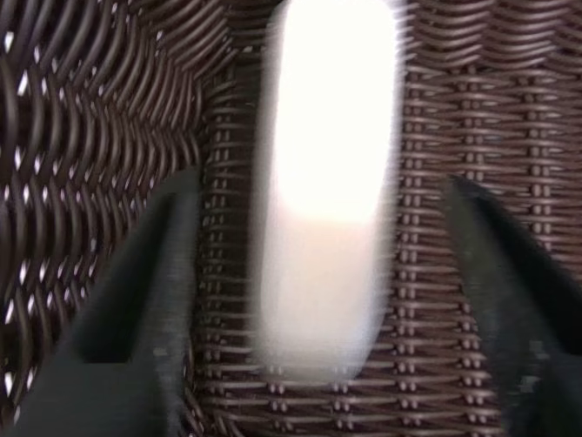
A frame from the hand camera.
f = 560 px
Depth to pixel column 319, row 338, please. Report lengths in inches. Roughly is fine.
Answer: 7 in.
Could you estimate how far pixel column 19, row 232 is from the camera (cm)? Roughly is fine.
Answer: 12 cm.
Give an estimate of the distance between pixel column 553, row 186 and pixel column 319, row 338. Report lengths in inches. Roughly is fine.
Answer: 4 in.
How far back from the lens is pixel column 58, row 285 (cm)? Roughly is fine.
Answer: 13 cm.
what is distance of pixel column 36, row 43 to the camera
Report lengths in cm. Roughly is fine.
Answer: 12 cm.
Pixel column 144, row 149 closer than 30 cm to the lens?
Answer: Yes.
